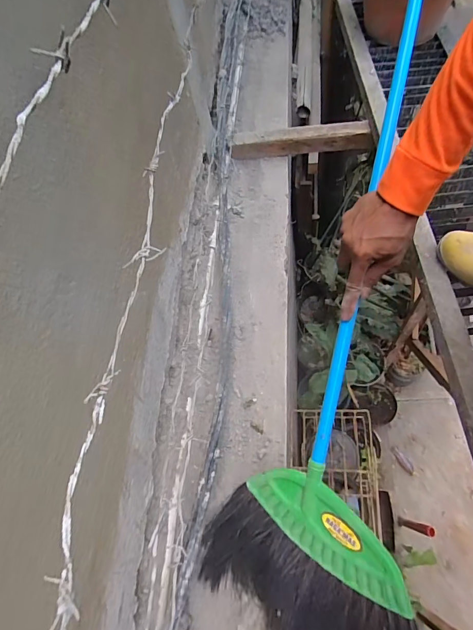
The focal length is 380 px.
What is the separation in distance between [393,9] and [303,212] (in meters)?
1.06

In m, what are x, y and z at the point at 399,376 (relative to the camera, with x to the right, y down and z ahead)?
(1.041, 0.376, 2.370)

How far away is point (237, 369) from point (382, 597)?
1.250ft

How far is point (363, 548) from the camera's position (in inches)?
18.69

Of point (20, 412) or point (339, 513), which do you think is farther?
point (339, 513)

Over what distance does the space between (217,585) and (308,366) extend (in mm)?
1569

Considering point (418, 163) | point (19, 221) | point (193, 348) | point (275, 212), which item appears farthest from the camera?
point (275, 212)

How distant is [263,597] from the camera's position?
0.57m

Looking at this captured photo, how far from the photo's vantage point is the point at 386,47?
0.88m

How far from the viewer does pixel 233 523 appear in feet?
1.85

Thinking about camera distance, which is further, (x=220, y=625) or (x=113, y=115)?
(x=220, y=625)

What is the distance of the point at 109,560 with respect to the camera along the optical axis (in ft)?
1.49

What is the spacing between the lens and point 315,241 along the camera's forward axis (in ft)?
6.40

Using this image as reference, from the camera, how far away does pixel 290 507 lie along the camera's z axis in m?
0.53

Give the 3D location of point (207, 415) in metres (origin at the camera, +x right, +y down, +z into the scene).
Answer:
(-0.045, 0.166, 0.675)

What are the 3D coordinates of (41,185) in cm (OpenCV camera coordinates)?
(-15.3, -10.5, 31.4)

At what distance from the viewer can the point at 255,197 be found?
0.89 meters

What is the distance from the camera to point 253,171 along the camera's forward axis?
925mm

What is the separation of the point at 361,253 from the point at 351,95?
147.1 cm

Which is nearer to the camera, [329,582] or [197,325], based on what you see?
[329,582]

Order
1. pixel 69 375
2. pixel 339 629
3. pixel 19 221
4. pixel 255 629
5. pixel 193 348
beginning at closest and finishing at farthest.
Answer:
pixel 19 221 < pixel 69 375 < pixel 339 629 < pixel 255 629 < pixel 193 348

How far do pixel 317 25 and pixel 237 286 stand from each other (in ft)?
4.83

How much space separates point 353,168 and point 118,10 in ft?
6.08
